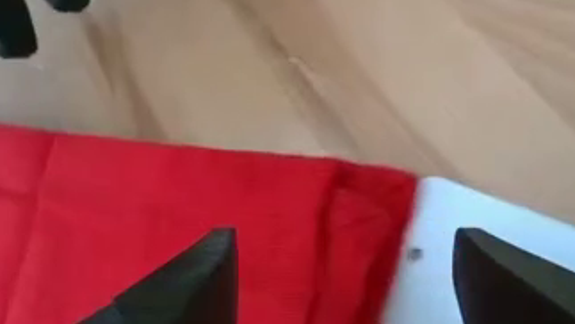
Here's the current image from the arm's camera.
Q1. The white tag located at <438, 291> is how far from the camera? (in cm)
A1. 12.3 cm

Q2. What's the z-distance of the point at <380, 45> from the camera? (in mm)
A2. 145 mm

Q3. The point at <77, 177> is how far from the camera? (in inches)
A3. 7.2 in

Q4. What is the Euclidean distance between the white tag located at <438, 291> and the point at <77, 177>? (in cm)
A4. 11.7 cm

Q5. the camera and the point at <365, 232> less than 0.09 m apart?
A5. No

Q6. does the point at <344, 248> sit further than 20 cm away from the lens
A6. No

